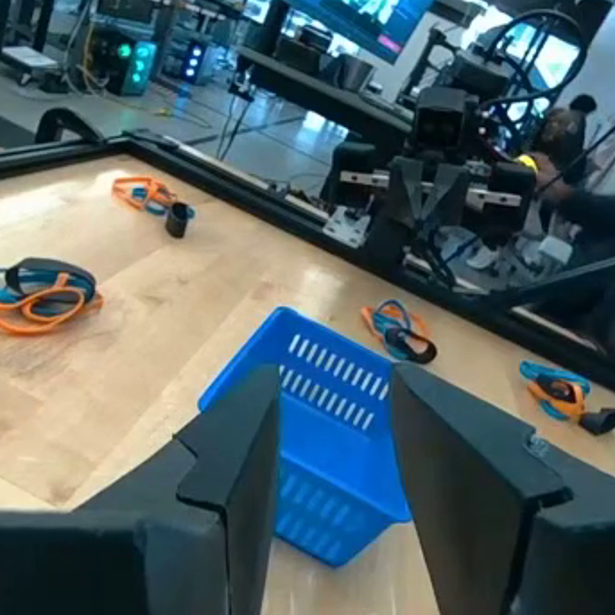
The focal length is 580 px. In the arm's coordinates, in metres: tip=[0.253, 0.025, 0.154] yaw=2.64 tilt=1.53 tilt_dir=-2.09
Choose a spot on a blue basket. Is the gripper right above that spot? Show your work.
Blue basket: at (341, 501)
Where the gripper would land: below the picture
Offset right in the picture ≈ 0.067 m
Offset up in the picture ≈ 0.120 m
Picture right, in the arm's axes = (cos(yaw), sin(yaw)) = (cos(2.64), sin(2.64)) = (-0.877, 0.481)
Picture up, in the arm's axes = (-sin(yaw), cos(yaw)) = (-0.481, -0.877)
Move = offset right × picture right + offset up × picture up = 0.067 × (-0.877, 0.481) + 0.120 × (-0.481, -0.877) = (-0.116, -0.073) m
New position = tip + move = (0.253, 0.025) + (-0.116, -0.073) = (0.137, -0.048) m
Length of the move = √((-0.116)² + (-0.073)²) = 0.137 m
Lined up (within 0.02 m)? 0.137 ≥ 0.02, so no
